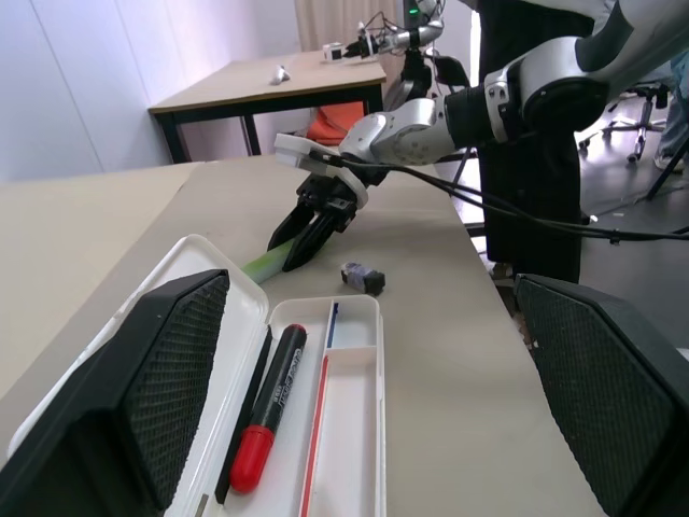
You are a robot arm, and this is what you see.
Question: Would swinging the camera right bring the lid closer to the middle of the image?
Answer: No.

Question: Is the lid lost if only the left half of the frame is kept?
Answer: No.

